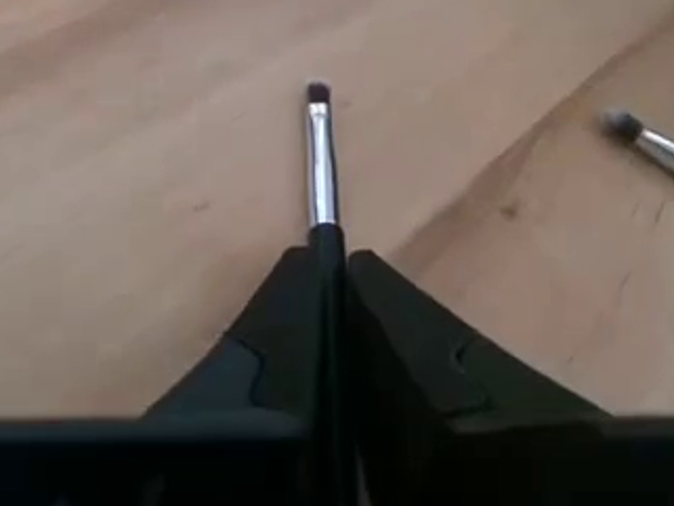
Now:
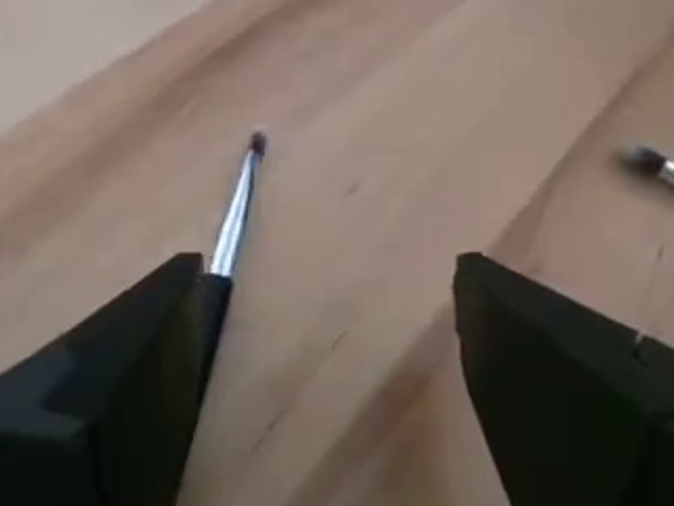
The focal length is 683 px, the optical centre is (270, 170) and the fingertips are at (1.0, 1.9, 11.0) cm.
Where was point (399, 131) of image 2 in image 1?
[394, 58]
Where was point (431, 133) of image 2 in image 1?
[424, 67]
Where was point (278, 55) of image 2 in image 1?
out of view
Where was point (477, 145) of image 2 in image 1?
[468, 85]
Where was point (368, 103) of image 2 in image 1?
[365, 29]
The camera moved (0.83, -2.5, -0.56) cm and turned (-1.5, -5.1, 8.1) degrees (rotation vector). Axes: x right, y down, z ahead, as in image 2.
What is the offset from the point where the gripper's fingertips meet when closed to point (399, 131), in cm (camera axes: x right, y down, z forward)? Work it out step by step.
Match in image 1: (394, 58)
Lens distortion: small
With the camera's turn undone = (394, 58) rotated by (1.5, 5.1, -8.1) degrees = (440, 16)
Parallax in y = 16 - 131 = -115 px
Pixels from centre = 16 - 170 = -154 px
Depth = (focal length · move down - pixels from centre · move ahead) / parallax = (683 · (-2.5) - (-154) · (-0.56)) / (-115) = (-1707.5 - 86.24) / (-115) = -1793.74 / (-115) = 15.6 cm
Right of the camera = (x - centre x) · depth / focal length = (399 - 270) · 15.6 / 683 = 2.9 cm
Down from the camera = (y - centre y) · depth / focal length = (131 - 170) · 15.6 / 683 = -0.9 cm
From the fingertips = (right, down, depth) - fingertips = (2.9, -0.9, 15.6) - (1.0, 1.9, 11.0) = (1.9, -2.8, 4.6) cm
Between the fingers? no
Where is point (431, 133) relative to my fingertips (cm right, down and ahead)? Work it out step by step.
Match in image 1: (424, 67)
Lens distortion: small
With the camera's turn undone = (424, 67) rotated by (1.5, 5.1, -8.1) degrees = (472, 20)
Parallax in y = 20 - 133 = -113 px
Pixels from centre = 20 - 170 = -150 px
Depth = (focal length · move down - pixels from centre · move ahead) / parallax = (683 · (-2.5) - (-150) · (-0.56)) / (-113) = (-1707.5 - 84) / (-113) = -1791.5 / (-113) = 15.9 cm
Right of the camera = (x - centre x) · depth / focal length = (431 - 270) · 15.9 / 683 = 3.7 cm
Down from the camera = (y - centre y) · depth / focal length = (133 - 170) · 15.9 / 683 = -0.9 cm
From the fingertips = (right, down, depth) - fingertips = (3.7, -0.9, 15.9) - (1.0, 1.9, 11.0) = (2.7, -2.8, 4.9) cm
Between the fingers? no
